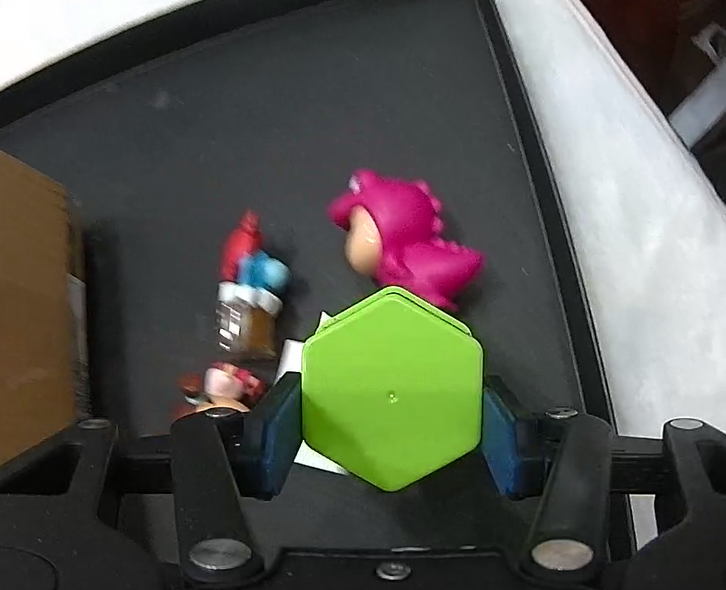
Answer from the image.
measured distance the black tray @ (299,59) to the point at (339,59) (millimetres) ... 22
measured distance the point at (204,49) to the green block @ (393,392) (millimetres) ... 249
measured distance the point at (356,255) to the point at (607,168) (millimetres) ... 109
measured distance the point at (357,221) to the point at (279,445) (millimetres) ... 115
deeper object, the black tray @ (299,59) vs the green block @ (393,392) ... black tray
